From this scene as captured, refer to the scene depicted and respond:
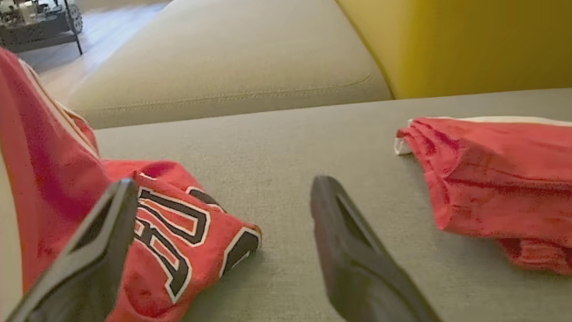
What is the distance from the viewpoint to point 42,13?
2735 mm

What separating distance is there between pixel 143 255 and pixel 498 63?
1.813ft

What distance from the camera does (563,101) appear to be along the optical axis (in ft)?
1.61

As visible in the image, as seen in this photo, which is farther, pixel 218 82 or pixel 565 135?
pixel 218 82

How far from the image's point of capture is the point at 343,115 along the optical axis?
460 millimetres

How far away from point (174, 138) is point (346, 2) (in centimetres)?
86.5

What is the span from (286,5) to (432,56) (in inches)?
21.68

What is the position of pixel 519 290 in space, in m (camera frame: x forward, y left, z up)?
(0.251, -0.122, -0.069)

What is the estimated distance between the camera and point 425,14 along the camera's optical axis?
0.60 m

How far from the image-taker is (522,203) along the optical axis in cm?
25.5

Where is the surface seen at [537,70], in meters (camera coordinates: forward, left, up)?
(0.615, -0.323, 0.119)

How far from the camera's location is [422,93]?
2.137 feet

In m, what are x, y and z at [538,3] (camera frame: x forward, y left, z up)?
(0.572, -0.304, 0.192)

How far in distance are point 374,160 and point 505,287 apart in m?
0.14

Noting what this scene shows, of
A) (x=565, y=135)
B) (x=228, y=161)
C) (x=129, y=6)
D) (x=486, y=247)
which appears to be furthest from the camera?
(x=129, y=6)

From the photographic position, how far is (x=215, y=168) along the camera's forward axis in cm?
37.4

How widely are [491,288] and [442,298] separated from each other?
0.03m

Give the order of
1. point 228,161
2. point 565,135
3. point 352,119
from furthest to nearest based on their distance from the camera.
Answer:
point 352,119
point 228,161
point 565,135

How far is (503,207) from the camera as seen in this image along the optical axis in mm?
256

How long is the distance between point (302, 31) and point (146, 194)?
0.66 m

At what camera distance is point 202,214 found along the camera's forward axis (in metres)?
0.26

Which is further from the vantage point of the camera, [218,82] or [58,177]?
[218,82]

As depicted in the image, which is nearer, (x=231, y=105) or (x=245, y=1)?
(x=231, y=105)
